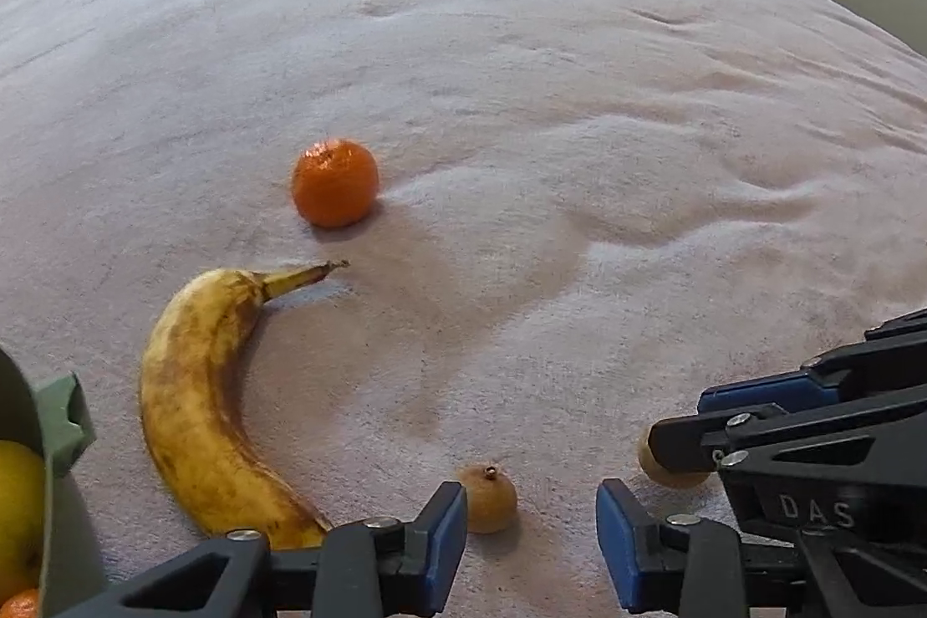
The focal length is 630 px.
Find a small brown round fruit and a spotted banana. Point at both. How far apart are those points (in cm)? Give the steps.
Small brown round fruit: at (487, 497), depth ≈ 21.2 cm
Spotted banana: at (201, 407), depth ≈ 20.5 cm
Gap in the image plane ≈ 10.9 cm
Depth gap = 21.2 - 20.5 = 0.7 cm
Straight-line distance = √(gap in the image plane² + depth gap²) = √(10.9² + 0.7²) = 10.9 cm
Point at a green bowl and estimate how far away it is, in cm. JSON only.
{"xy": [58, 457], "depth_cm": 13.4}
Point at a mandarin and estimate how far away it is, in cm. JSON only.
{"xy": [336, 182], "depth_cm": 29.5}
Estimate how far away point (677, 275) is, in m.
0.32
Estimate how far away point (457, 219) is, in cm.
32.1
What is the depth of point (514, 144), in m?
0.37
